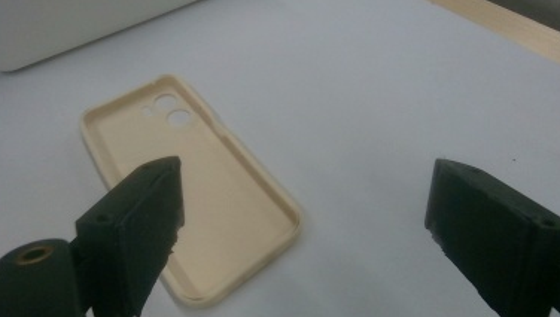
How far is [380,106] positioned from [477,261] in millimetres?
190

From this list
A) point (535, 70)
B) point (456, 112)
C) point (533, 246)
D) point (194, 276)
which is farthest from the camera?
point (535, 70)

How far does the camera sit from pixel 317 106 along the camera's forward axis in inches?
9.93

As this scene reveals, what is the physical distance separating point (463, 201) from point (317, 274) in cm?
11.4

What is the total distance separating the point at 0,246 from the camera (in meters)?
0.184

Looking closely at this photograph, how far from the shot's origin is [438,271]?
182 mm

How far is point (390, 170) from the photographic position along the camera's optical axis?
8.66 inches

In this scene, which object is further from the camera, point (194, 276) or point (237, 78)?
point (237, 78)

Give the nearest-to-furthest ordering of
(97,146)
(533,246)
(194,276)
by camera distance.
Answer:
1. (533,246)
2. (194,276)
3. (97,146)

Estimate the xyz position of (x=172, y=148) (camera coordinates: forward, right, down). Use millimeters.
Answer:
(227, -76, -7)

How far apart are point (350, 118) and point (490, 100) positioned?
117 mm

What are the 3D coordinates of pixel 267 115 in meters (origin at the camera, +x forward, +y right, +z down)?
(0.246, -0.010, -0.033)

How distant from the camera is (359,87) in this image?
26.6cm

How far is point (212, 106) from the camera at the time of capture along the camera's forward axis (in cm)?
25.0

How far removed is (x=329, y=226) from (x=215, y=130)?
0.349 feet

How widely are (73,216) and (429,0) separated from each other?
0.421 meters

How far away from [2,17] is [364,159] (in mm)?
284

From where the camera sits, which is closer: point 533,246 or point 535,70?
point 533,246

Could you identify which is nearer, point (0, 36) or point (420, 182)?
point (420, 182)

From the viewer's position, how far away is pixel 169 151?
22.5cm

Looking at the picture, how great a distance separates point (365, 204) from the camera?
205 millimetres

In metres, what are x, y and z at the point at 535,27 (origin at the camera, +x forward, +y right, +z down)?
(0.354, 0.280, -0.144)

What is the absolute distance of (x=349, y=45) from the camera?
298 millimetres
